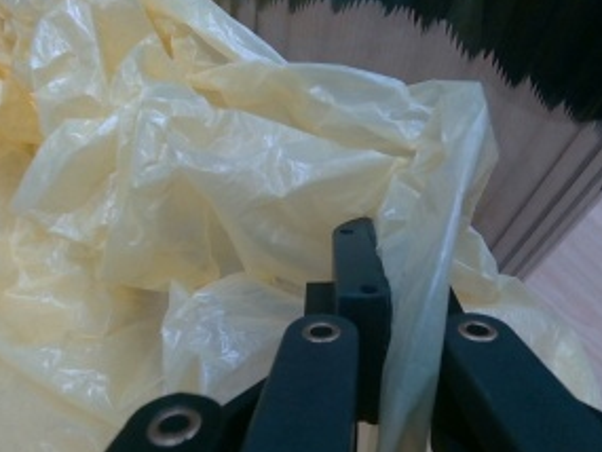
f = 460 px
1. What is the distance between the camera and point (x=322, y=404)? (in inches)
2.2 in
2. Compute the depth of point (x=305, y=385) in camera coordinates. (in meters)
0.060 m
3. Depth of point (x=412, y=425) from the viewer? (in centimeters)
7.1 cm
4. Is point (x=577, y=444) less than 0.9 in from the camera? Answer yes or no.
no
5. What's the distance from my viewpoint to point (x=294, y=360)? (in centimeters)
6.5 cm
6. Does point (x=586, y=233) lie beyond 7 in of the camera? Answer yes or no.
yes
